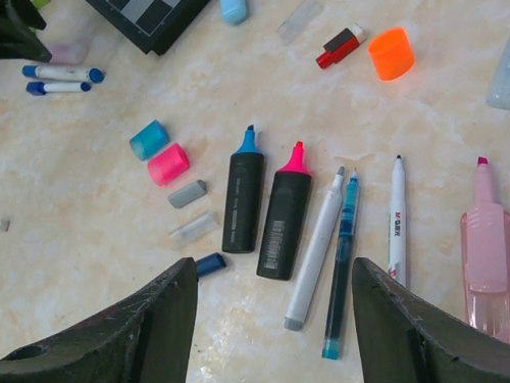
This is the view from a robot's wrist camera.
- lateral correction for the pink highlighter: right
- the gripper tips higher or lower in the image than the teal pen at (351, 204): lower
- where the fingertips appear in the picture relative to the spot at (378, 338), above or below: above
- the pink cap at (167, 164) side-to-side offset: 9.4 cm to the left
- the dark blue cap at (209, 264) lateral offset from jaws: 5.1 cm to the left
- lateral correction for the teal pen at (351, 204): right
